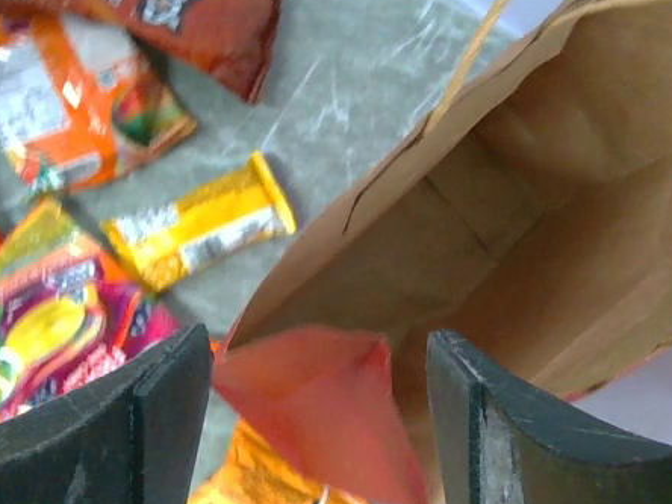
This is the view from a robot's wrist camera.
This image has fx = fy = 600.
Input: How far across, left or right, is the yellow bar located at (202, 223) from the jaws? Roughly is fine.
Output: left 10 cm
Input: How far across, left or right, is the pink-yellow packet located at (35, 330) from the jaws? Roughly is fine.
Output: left 20 cm
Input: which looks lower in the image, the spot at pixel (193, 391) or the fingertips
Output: the spot at pixel (193, 391)
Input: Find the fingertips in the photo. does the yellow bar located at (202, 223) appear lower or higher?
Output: higher
